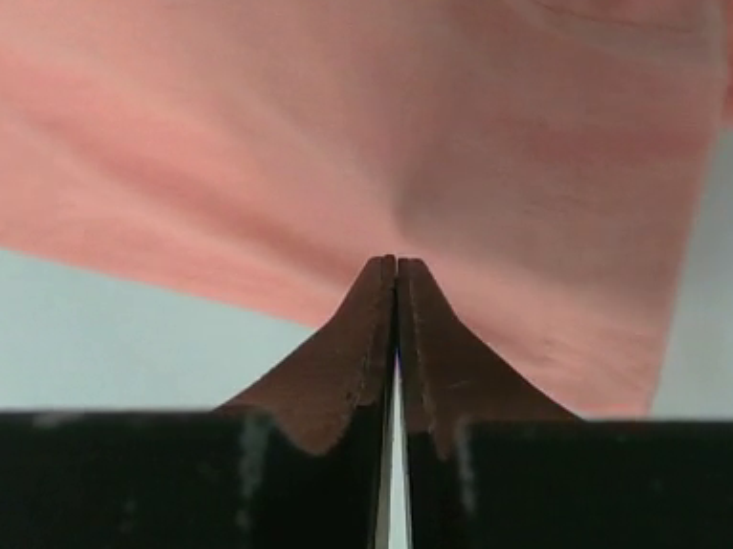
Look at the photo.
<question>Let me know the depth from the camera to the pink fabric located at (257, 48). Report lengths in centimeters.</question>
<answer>13</answer>
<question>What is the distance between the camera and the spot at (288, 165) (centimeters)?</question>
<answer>15</answer>
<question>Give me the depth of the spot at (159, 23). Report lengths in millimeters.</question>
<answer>139</answer>
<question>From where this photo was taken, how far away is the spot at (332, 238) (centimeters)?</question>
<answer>16</answer>
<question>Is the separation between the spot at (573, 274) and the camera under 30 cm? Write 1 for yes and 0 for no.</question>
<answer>1</answer>
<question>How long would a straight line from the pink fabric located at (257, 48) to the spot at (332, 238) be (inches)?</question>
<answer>2</answer>
